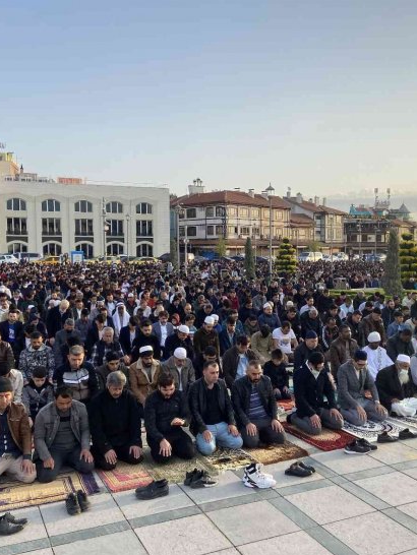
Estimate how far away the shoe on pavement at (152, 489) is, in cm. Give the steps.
Edge pixels: (135, 494), (168, 486)
True size: about 38.4 cm
Size in pixels = sqrt((168 - 135)^2 + (494 - 486)^2) = 34 px
Focal length: about 580 px
Depth = focal length * true size / size in pixels = 580 * 38.4 / 34 = 655.1 cm
